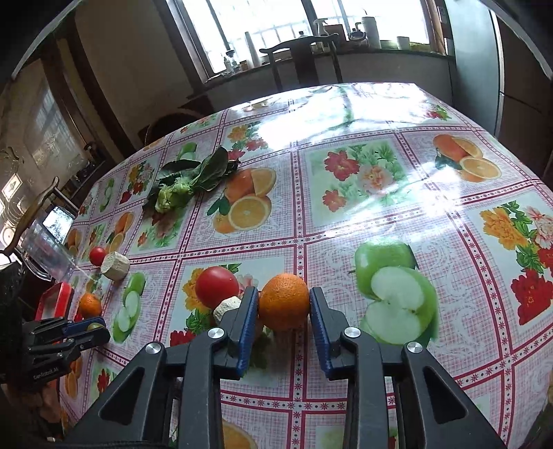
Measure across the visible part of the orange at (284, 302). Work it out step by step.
Real size ≈ 3.4 cm
Opposite edges: (284, 273), (284, 330)
Size in pixels = 330 - 273 = 57 px
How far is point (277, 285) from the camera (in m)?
0.117
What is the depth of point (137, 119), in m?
1.304
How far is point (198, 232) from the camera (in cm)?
21.7
